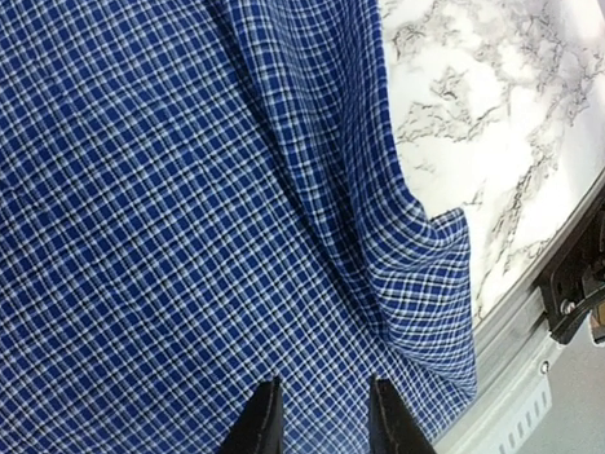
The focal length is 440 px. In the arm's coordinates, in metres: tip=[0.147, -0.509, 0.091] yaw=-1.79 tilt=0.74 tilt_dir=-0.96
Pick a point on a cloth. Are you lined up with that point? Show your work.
Cloth: at (160, 215)
Going straight down, the gripper lands at: (224, 328)
Offset right in the image ≈ -0.023 m
Offset up in the image ≈ 0.043 m
Image right, in the arm's axes = (cos(yaw), sin(yaw)) = (cos(-1.79), sin(-1.79)) = (-0.217, -0.976)
Image up, in the arm's axes = (-sin(yaw), cos(yaw)) = (0.976, -0.217)
Move = offset right × image right + offset up × image up = -0.023 × (-0.217, -0.976) + 0.043 × (0.976, -0.217) = (0.047, 0.013) m
New position = tip + move = (0.147, -0.509) + (0.047, 0.013) = (0.194, -0.496) m
Length of the move = √(0.047² + 0.013²) = 0.049 m
Lined up (within 0.02 m)? 0.049 ≥ 0.02, so no
